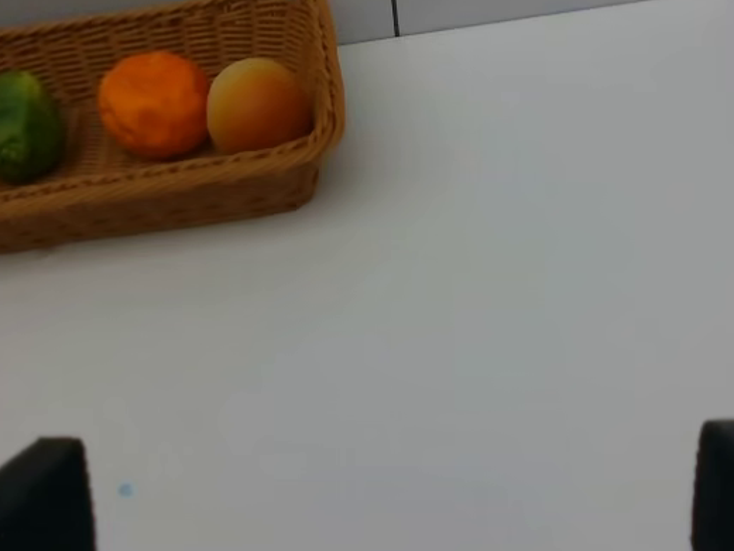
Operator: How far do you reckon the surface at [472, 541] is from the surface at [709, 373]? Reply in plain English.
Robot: The vector from the surface at [472, 541] to the surface at [709, 373] has a length of 0.152 metres.
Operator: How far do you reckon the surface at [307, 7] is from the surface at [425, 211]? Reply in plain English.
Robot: The vector from the surface at [307, 7] to the surface at [425, 211] has a length of 0.175 metres.
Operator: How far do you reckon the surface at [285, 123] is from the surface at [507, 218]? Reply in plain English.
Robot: The vector from the surface at [285, 123] to the surface at [507, 218] has a length of 0.150 metres.
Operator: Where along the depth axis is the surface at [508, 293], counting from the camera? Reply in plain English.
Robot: Along the camera's viewing axis, the surface at [508, 293] is 0.490 metres out.
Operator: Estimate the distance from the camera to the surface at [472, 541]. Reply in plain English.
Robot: Judging by eye, the surface at [472, 541] is 0.395 metres from the camera.
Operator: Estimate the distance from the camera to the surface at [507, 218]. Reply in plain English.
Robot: The depth of the surface at [507, 218] is 0.530 metres.
